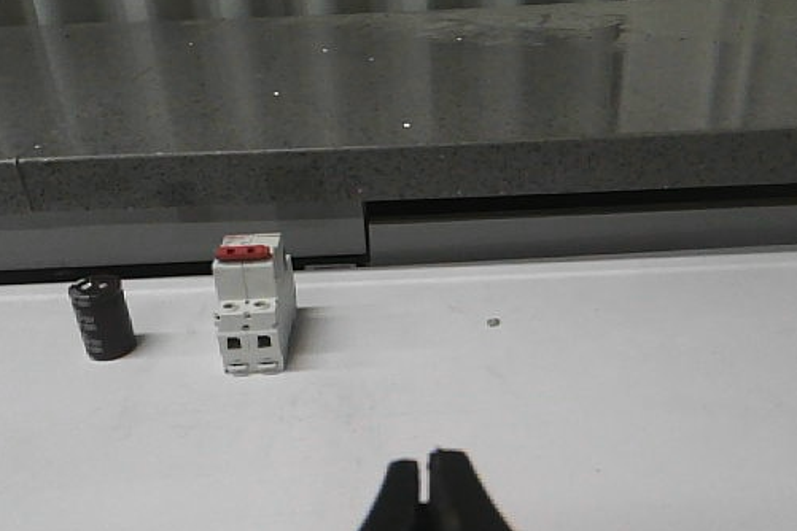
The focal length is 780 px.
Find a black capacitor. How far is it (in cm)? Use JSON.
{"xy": [99, 301], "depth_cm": 46.7}
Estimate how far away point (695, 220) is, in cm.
58.4
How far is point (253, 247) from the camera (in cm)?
45.0
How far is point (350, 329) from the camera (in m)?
0.509
